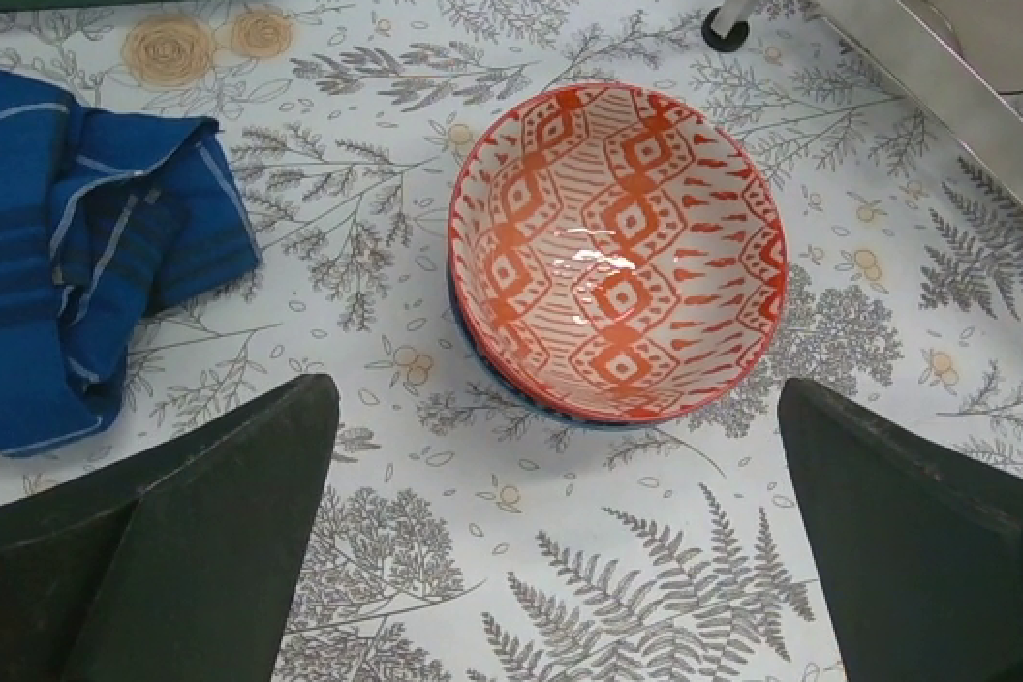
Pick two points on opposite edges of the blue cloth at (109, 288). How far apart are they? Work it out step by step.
True size ≈ 11.5 cm
Opposite edges: (109, 111), (109, 425)
Apparent size = 425 - 111 = 314 px
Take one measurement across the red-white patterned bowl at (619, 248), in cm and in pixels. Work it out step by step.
True size ≈ 11.7 cm
Opposite edges: (618, 84), (618, 423)
Apparent size = 423 - 84 = 339 px
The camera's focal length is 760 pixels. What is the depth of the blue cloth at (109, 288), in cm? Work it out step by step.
Depth = focal length · true size / apparent size = 760 · 11.5 / 314 = 27.8 cm
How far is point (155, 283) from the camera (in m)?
0.298
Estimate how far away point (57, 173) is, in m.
0.256
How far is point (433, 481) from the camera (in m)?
0.306
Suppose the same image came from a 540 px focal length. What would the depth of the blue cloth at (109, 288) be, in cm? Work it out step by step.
Depth = focal length · true size / apparent size = 540 · 11.5 / 314 = 19.8 cm
